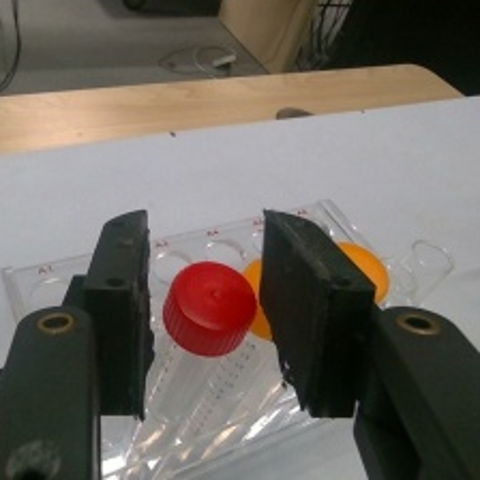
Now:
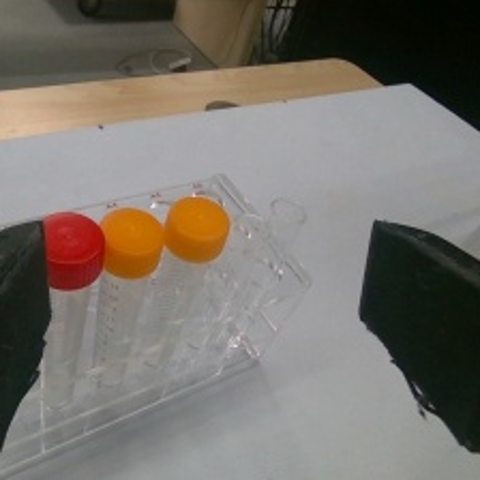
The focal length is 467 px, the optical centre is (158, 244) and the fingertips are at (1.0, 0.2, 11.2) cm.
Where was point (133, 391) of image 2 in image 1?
[226, 443]
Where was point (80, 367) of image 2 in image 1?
[179, 430]
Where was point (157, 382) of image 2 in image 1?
[250, 433]
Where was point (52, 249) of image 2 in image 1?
[192, 304]
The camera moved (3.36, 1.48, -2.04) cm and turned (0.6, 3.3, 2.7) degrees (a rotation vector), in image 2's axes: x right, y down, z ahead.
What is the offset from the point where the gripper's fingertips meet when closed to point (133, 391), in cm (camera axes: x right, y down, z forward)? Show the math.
Same point in image 1: (226, 443)
Lens distortion: small
Without the rotation = (226, 443) rotated by (-0.6, -3.3, -2.7) degrees = (208, 445)
Parallax in x = 208 - 133 = 75 px
Pixels from centre = 208 - 158 = 50 px
Depth = (focal length * move right - pixels from centre * move ahead) / parallax = (467 * 3.36 - 50 * (-2.04)) / 75 = (1569.12 - (-102)) / 75 = 1671.12 / 75 = 22.3 cm
Right of the camera = (x - centre x) * depth / focal length = (133 - 158) * 22.3 / 467 = -1.2 cm
Down from the camera = (y - centre y) * depth / focal length = (391 - 244) * 22.3 / 467 = 7.0 cm
Offset = (right, down, depth) - fingertips = (-1.2, 7.0, 22.3) - (1.0, 0.2, 11.2) = (-2.2, 6.8, 11.1) cm
Is that point where the fingertips would close? no
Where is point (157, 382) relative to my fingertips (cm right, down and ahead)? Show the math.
Same point in image 1: (250, 433)
Lens distortion: small
Without the rotation = (250, 433) rotated by (-0.6, -3.3, -2.7) degrees = (232, 433)
Parallax in x = 232 - 157 = 75 px
Pixels from centre = 232 - 158 = 74 px
Depth = (focal length * move right - pixels from centre * move ahead) / parallax = (467 * 3.36 - 74 * (-2.04)) / 75 = (1569.12 - (-150.96)) / 75 = 1720.08 / 75 = 22.9 cm
Right of the camera = (x - centre x) * depth / focal length = (157 - 158) * 22.9 / 467 = 0.0 cm
Down from the camera = (y - centre y) * depth / focal length = (382 - 244) * 22.9 / 467 = 6.8 cm
Offset = (right, down, depth) - fingertips = (0.0, 6.8, 22.9) - (1.0, 0.2, 11.2) = (-1.0, 6.6, 11.7) cm
Is that point where the fingertips would close? no
